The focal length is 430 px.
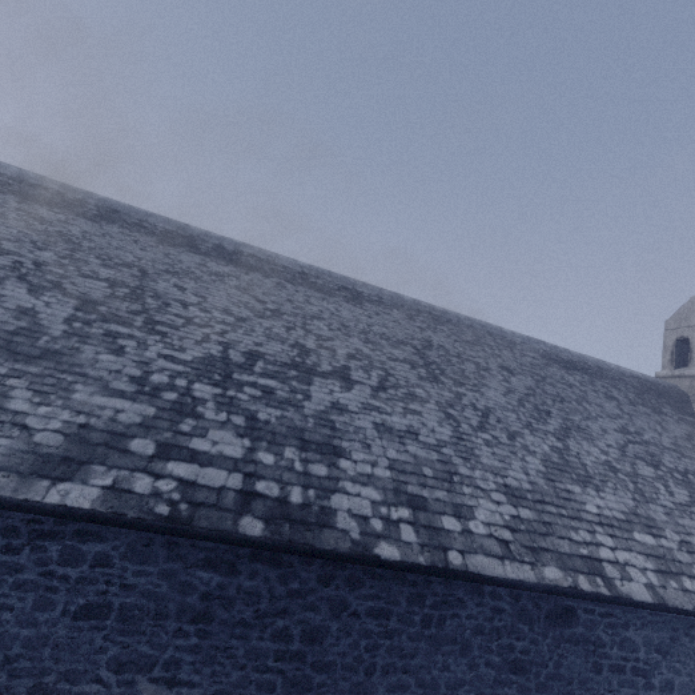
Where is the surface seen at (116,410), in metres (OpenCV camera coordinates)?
(-3.51, 0.95, 6.56)

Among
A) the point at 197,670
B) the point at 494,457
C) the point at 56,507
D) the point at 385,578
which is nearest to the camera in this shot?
the point at 56,507

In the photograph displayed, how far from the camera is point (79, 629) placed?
5.33 m

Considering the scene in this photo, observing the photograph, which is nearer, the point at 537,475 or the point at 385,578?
the point at 385,578

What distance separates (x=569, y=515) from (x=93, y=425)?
863 centimetres

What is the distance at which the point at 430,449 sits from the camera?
8.54 m

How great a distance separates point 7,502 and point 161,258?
23.4 ft

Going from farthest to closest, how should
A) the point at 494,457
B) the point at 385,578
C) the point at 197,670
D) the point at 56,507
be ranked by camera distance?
the point at 494,457, the point at 385,578, the point at 197,670, the point at 56,507

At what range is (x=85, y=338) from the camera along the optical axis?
7.57 m

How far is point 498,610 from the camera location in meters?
6.94

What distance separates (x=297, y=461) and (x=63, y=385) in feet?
12.4

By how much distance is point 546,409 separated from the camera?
11.6 metres

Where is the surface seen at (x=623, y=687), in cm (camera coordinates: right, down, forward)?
(467, 573, 746)

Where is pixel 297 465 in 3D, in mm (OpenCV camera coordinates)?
(-803, 1901, 7018)

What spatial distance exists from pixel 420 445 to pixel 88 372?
6.04 m

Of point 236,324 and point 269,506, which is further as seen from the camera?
point 236,324

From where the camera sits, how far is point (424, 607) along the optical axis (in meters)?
6.59

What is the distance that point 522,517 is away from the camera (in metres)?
8.03

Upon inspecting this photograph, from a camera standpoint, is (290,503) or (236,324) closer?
(290,503)

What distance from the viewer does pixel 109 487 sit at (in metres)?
5.61

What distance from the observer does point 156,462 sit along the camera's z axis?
613cm

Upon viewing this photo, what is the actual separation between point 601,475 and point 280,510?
25.9 feet

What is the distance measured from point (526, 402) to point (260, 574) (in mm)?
8308
